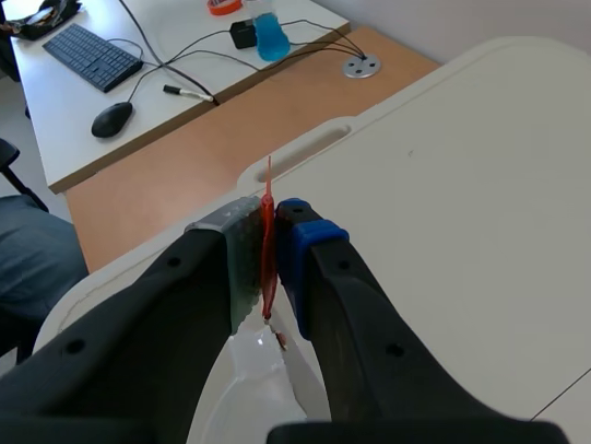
How far away from the viewer does the point at (x=145, y=91) sit? Reply in plain English. Answer: The point at (x=145, y=91) lies at roughly 93.9cm from the camera.
Report the depth value at the keyboard at (x=93, y=54). Reply in plain English. Answer: The keyboard at (x=93, y=54) appears at a camera distance of 108.6cm.
Is the point at (x=153, y=316) or the point at (x=63, y=10) the nearer one? Reply in plain English. Answer: Comparing the point at (x=153, y=316) with the point at (x=63, y=10), the nearer to the camera is the point at (x=153, y=316).
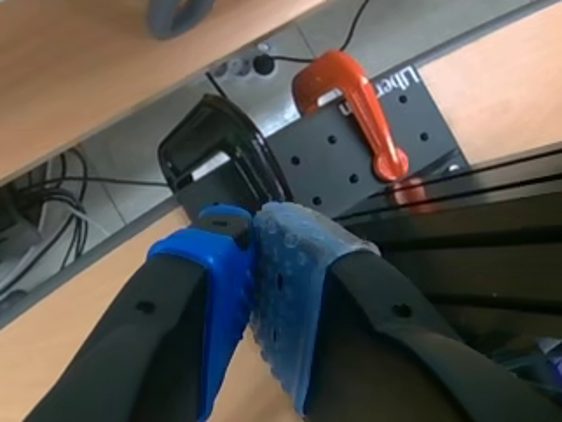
How far away from the viewer does the orange clamp at (x=356, y=107) sit? Reply in plain English. Answer: The orange clamp at (x=356, y=107) lies at roughly 46.8cm from the camera.
Report the depth value at the point at (x=117, y=213). Reply in plain English. Answer: The point at (x=117, y=213) appears at a camera distance of 116.3cm.
Is the point at (x=536, y=314) or the point at (x=512, y=2) the nearer one? Reply in plain English. Answer: Comparing the point at (x=536, y=314) with the point at (x=512, y=2), the nearer to the camera is the point at (x=536, y=314).
